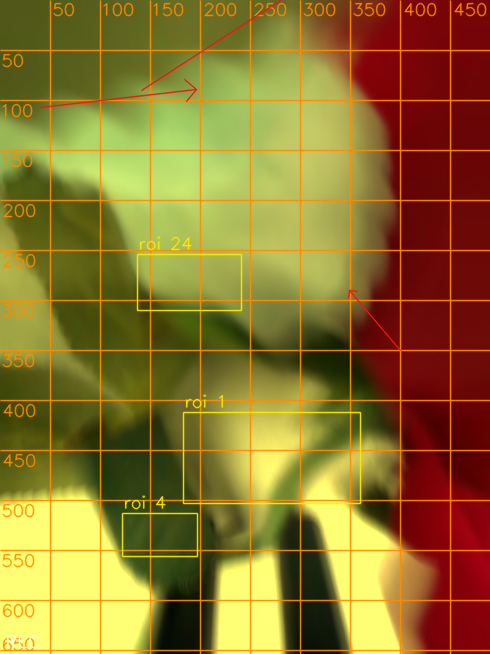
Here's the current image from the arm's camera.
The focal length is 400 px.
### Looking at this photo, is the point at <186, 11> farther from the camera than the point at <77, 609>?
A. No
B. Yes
A.

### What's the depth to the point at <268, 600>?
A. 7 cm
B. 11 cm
B.

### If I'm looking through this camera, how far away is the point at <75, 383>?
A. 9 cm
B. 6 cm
A.

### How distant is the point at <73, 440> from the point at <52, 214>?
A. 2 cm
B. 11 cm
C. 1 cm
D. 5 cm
D.

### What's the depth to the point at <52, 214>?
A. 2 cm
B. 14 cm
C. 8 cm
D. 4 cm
C.

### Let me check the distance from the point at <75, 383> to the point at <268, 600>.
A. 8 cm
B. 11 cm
A.

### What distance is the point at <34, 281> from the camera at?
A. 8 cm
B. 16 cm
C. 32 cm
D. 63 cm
A.

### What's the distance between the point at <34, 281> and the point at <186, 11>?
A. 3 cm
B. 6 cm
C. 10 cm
B.

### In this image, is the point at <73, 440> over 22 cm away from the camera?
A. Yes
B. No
B.

